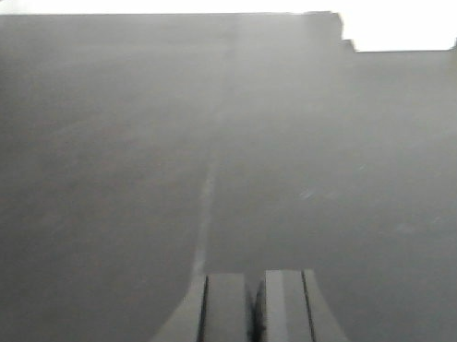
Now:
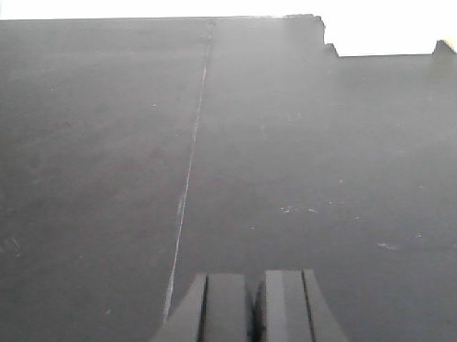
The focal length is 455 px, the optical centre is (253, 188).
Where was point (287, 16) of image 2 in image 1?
[306, 12]
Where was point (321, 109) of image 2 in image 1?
[340, 101]
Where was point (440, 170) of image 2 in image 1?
[456, 159]
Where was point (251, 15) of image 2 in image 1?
[271, 11]
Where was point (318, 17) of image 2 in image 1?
[336, 14]
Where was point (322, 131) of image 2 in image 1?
[341, 122]
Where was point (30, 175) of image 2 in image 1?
[64, 159]
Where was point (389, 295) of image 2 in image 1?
[405, 273]
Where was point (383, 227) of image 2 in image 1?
[400, 211]
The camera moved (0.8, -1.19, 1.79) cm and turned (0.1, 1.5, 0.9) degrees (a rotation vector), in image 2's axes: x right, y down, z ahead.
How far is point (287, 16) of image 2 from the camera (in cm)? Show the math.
In image 1: (306, 12)
Lens distortion: small
Without the rotation = (306, 12) rotated by (-0.1, -1.5, -0.9) degrees = (291, 13)
Parallax in x = 291 - 287 = 4 px, too small to triangulate
Depth by eye ≈ 79.2 cm
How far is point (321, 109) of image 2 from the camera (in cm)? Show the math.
In image 1: (340, 101)
Lens distortion: small
Without the rotation = (340, 101) rotated by (-0.1, -1.5, -0.9) degrees = (326, 101)
Parallax in y = 101 - 109 = -8 px, too small to triangulate
Depth by eye ≈ 49.2 cm
